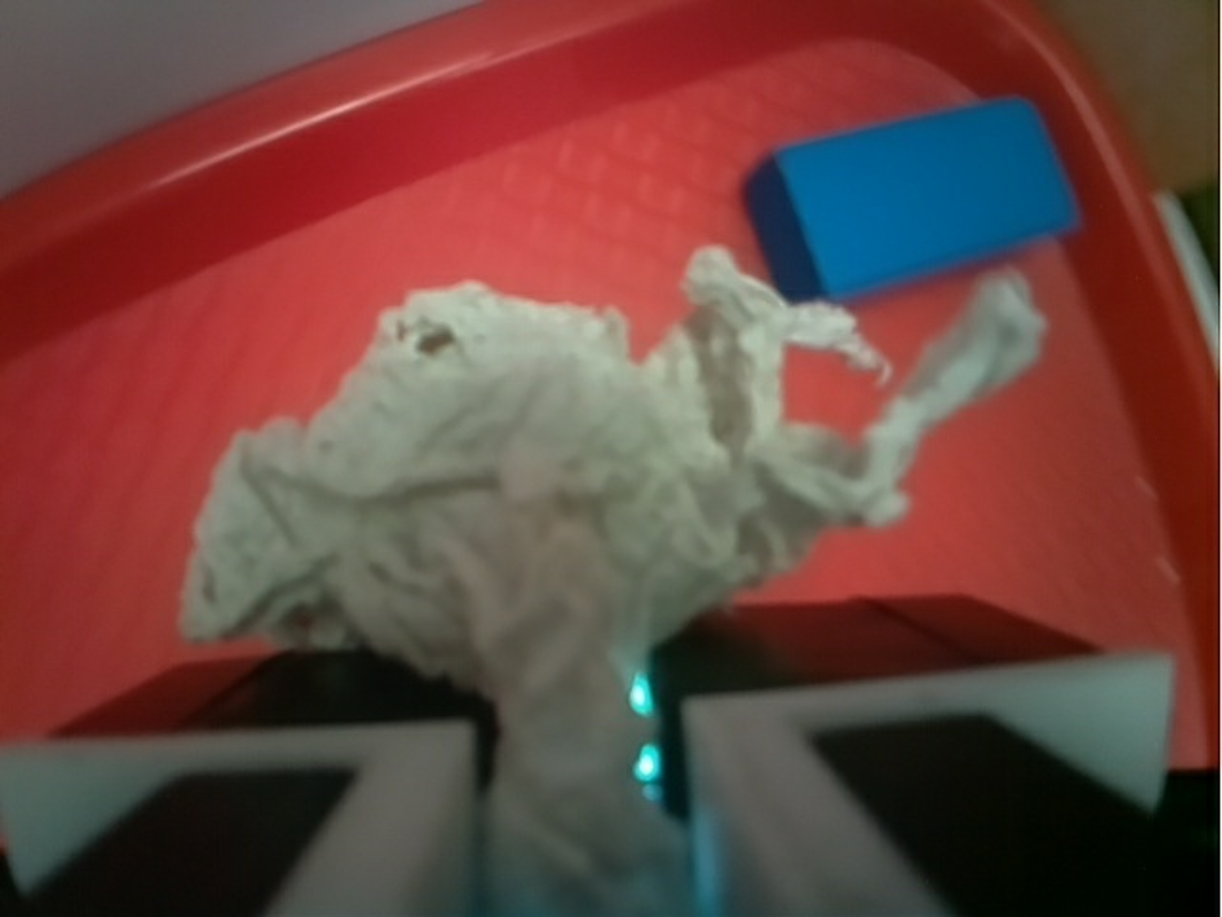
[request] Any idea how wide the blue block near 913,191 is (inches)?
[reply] About 1.2 in.
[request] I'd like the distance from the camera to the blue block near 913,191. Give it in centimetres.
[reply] About 11.3 cm.
